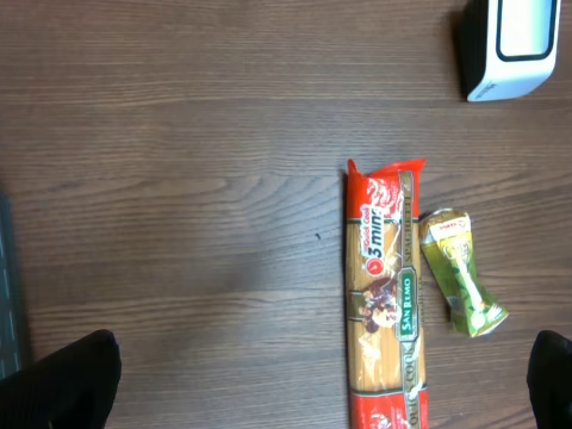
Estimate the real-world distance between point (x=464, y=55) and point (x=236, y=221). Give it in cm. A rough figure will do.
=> 34 cm
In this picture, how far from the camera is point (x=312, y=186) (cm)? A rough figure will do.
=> 44 cm
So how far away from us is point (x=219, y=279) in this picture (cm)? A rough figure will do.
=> 42 cm
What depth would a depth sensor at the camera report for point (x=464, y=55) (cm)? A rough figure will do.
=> 45 cm
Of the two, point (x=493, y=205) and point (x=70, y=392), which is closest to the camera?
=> point (x=70, y=392)
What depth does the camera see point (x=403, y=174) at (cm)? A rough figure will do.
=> 41 cm
